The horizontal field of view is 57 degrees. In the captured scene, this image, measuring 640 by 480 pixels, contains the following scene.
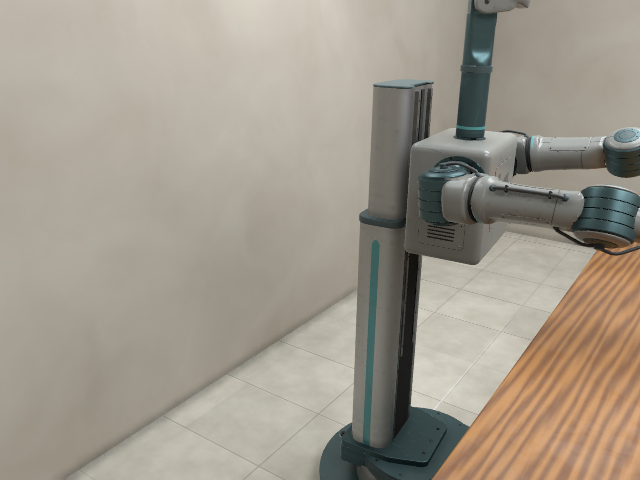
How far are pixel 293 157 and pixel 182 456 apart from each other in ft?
3.582

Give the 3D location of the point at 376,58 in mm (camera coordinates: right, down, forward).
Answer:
(243, -779, 2551)

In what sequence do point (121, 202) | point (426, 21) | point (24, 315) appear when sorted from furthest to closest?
point (426, 21), point (121, 202), point (24, 315)

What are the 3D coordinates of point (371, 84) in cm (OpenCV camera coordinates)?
(22.2, -67.0, 256.1)

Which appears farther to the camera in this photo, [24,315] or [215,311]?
[215,311]

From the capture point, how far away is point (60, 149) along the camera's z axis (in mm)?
1424

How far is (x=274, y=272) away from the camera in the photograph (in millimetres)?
2252

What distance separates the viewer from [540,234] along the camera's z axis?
11.729 feet

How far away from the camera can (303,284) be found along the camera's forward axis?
7.998 ft

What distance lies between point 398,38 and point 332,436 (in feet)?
5.780

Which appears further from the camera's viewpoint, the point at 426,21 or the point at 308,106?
the point at 426,21

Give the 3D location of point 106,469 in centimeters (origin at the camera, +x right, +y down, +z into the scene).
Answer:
(-60.1, 64.6, 167.2)

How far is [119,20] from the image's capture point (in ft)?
4.871

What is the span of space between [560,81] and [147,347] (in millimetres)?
2659

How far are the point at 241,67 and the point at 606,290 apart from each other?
126.7cm

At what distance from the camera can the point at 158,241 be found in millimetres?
1740

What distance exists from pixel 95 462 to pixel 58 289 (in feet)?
1.802

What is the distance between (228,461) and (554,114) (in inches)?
104.07

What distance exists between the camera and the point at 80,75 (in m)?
1.428

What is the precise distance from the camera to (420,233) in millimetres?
1268

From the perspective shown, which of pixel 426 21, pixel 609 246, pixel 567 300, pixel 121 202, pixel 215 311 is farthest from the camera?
pixel 426 21

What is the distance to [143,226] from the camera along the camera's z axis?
66.23 inches

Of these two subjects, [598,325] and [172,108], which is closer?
[598,325]
